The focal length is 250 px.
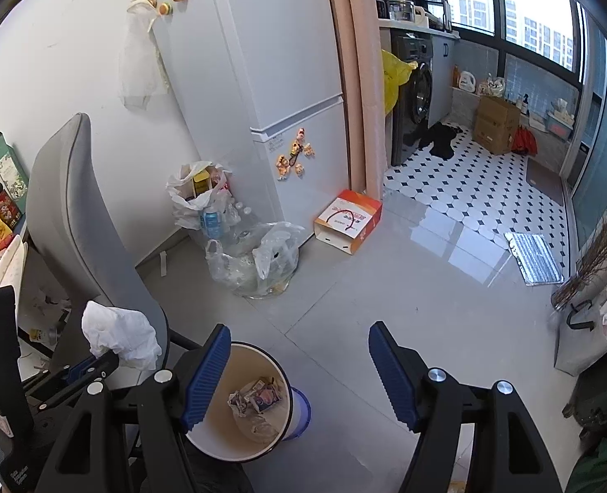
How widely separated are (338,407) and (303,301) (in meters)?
0.43

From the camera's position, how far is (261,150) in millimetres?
756

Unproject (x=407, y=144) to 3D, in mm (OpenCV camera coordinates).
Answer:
(681, -680, 1474)

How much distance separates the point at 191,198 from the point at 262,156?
437mm

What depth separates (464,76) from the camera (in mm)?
1589

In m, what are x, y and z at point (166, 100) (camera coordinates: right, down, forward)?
(-0.589, -0.649, 0.853)

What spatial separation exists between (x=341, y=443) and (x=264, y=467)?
0.26 metres

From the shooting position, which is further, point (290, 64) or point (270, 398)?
point (290, 64)

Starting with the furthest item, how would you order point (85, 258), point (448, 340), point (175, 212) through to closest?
point (175, 212), point (448, 340), point (85, 258)

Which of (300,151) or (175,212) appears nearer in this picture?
(300,151)

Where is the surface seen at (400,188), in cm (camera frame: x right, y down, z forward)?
(55.4, -33.6, 135.6)

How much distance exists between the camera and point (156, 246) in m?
1.20

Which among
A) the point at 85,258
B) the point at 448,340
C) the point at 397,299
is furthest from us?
the point at 397,299

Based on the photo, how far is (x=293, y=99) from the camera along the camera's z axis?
0.72 metres

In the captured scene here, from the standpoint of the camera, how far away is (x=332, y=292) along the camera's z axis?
977 mm

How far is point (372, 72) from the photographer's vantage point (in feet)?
2.42

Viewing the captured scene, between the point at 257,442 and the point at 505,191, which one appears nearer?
the point at 257,442

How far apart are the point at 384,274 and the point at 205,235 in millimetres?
738

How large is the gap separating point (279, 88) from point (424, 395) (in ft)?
2.64

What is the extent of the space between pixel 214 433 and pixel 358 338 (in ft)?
1.90

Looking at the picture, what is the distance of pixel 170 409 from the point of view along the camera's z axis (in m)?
0.06

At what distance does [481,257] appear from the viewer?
38.34 inches

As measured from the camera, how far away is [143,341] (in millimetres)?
191
